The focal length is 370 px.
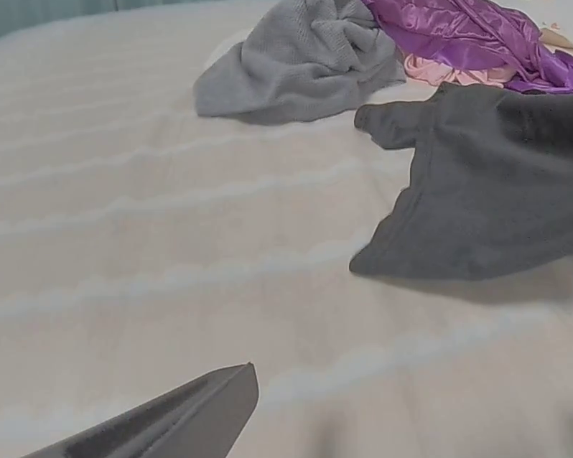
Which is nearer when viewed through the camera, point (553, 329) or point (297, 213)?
point (553, 329)

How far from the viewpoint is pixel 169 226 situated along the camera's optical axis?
10.17 inches

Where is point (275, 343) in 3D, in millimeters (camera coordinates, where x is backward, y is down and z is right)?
(-181, 54, -7)

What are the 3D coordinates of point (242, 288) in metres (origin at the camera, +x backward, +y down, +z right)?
(-0.210, 0.032, -0.024)

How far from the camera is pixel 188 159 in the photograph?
0.322 m

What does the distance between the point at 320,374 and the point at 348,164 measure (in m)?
0.173

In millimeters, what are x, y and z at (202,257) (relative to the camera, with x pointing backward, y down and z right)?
(-232, 17, -50)

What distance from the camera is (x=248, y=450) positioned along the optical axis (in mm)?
145

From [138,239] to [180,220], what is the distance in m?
0.030

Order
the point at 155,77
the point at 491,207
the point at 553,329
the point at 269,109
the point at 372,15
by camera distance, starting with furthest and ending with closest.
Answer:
the point at 155,77
the point at 372,15
the point at 269,109
the point at 491,207
the point at 553,329

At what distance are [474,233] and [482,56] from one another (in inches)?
12.47

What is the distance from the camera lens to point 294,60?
1.137ft

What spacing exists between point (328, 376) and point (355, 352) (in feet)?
0.056

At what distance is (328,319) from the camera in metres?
0.186

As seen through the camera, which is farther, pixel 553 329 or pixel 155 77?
pixel 155 77

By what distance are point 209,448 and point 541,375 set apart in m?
0.140

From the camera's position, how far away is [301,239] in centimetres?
23.2

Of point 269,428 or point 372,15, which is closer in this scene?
point 269,428

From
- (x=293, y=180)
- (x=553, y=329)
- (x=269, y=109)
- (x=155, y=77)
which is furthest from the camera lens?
(x=155, y=77)

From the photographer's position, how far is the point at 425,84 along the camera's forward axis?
41.2 cm

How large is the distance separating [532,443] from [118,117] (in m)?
0.457

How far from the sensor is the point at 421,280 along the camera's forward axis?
192 millimetres

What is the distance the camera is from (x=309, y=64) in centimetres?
33.1
